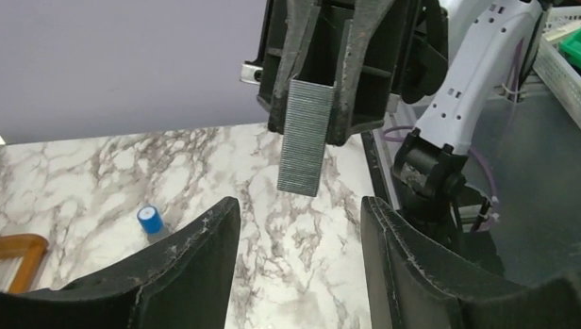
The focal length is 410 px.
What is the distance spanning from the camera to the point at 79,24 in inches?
28.00

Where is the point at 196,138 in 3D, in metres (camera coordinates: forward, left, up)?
(0.787, 0.176, 0.050)

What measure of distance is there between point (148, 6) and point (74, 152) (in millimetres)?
309

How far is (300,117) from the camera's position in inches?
4.59

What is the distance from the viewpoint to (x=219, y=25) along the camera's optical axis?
714mm

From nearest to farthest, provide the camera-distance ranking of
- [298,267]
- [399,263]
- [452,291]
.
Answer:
[452,291] < [399,263] < [298,267]

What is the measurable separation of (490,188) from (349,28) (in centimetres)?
57.4

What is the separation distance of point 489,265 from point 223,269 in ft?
1.67

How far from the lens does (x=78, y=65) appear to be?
76.4 centimetres

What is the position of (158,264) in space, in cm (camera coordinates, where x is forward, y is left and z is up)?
(8.8, 2.7, -2.1)

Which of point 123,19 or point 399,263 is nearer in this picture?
point 399,263

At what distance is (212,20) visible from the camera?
70.7 centimetres

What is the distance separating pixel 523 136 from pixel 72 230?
0.77 metres

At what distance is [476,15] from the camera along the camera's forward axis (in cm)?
35.6

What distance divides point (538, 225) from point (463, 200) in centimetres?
11.0

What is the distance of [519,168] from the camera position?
0.65 meters

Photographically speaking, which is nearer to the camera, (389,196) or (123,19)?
(389,196)

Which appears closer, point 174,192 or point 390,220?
point 390,220

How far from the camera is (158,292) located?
0.245ft

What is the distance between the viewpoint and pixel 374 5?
14.5 centimetres

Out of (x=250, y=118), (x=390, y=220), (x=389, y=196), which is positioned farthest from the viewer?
(x=250, y=118)

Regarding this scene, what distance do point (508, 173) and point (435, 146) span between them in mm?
232

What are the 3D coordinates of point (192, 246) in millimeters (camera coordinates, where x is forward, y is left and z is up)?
(98, 23, -19)
